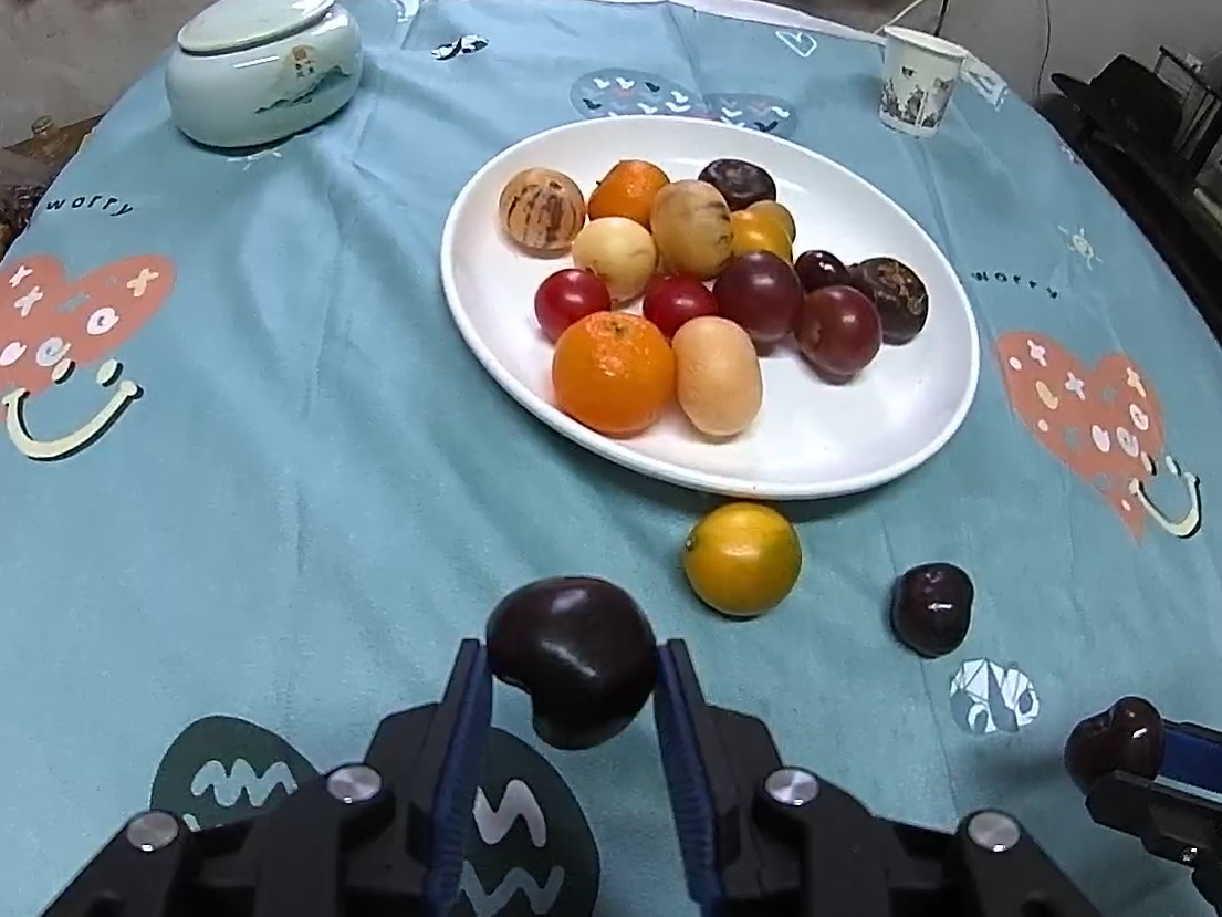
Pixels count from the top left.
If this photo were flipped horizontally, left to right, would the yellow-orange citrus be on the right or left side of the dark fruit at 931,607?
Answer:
Right.
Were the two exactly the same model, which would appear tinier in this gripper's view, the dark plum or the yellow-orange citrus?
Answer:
The yellow-orange citrus.
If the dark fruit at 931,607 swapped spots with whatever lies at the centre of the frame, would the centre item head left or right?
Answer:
Right.
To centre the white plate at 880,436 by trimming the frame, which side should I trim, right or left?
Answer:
Left.
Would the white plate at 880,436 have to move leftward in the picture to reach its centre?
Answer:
Yes.
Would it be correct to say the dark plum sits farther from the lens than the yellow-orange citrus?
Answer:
No.
